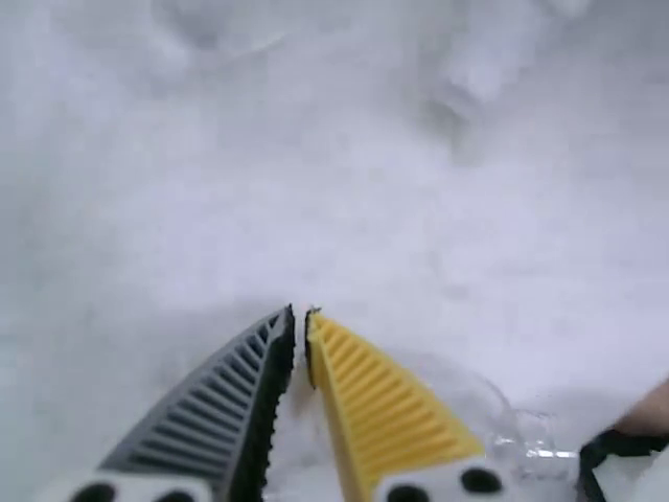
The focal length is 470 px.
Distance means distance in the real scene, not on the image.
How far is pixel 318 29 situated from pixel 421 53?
26 millimetres

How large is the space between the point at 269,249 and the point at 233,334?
3.1cm

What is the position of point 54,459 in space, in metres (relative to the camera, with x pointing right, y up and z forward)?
(-0.100, -0.073, 0.169)

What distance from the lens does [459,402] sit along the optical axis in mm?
154

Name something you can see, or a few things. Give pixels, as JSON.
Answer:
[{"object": "clear bottle", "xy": [491, 413]}]

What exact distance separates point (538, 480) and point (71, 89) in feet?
0.62

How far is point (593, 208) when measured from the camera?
129mm

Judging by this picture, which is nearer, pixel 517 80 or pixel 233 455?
pixel 233 455

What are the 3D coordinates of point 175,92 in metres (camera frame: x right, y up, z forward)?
(-0.041, 0.042, 0.121)

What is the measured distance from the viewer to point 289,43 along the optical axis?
0.378 feet

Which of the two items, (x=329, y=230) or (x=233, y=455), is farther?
(x=329, y=230)

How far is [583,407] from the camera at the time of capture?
0.506 ft

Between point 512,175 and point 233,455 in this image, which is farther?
point 512,175

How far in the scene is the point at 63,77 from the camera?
0.12 meters

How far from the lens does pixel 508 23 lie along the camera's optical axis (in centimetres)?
11.0

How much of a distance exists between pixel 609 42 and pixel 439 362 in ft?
0.32

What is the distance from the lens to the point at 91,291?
142 mm

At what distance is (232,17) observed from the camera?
0.11m
